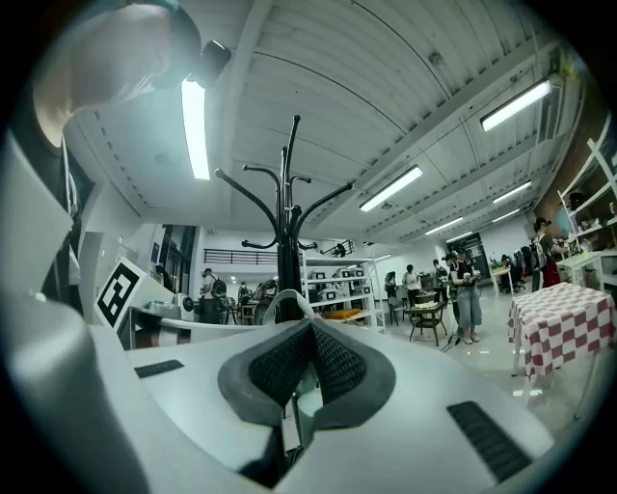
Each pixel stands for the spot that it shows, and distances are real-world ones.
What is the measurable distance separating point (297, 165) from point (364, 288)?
10.179 ft

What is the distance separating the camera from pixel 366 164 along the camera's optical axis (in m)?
1.959

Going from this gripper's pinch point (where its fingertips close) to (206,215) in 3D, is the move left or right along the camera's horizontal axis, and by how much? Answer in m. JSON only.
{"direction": "left", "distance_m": 2.181}

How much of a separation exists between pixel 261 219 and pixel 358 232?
283.6 centimetres

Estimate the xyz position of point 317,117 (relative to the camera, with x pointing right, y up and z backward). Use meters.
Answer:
(0.073, 1.442, -1.275)

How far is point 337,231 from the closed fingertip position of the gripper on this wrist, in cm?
410.9

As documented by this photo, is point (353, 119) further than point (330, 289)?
No

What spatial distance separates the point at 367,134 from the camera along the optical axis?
148.3 centimetres

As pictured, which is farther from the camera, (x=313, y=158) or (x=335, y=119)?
(x=313, y=158)

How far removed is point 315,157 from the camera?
1.825 metres

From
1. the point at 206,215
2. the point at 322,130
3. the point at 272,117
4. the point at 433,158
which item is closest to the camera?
the point at 272,117

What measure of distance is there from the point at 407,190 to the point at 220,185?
350.3 centimetres

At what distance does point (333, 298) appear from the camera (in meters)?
2.917

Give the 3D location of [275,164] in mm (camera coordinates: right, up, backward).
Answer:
(-507, 1199, -1870)

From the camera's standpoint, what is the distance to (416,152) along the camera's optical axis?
1647 millimetres

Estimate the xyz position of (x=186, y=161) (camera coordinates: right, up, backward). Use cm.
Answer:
(-172.3, 121.1, -147.2)

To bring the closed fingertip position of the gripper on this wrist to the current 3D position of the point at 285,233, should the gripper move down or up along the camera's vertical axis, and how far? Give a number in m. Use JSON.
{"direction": "up", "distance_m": 0.092}

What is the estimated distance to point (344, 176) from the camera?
2200mm

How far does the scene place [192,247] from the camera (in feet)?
19.134

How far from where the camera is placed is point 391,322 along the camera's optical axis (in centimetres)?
353.6

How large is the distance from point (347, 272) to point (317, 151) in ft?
8.320

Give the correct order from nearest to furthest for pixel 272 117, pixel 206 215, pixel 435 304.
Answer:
pixel 272 117 → pixel 435 304 → pixel 206 215

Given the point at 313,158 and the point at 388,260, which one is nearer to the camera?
the point at 313,158

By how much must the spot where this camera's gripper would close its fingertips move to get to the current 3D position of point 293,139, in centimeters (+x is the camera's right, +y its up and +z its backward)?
(-4.8, 39.9, -28.9)

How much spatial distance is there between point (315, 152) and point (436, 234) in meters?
5.330

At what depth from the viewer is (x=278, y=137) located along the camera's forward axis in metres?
1.475

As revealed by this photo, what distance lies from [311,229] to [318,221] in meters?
0.313
